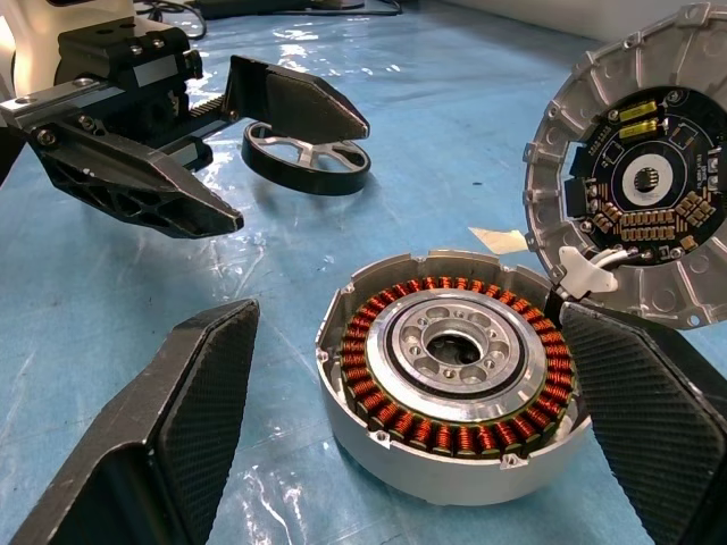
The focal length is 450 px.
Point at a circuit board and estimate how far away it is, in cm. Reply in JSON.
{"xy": [648, 184], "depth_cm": 12.5}
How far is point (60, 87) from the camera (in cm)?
15.6
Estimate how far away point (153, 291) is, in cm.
21.5
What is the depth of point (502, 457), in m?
0.12
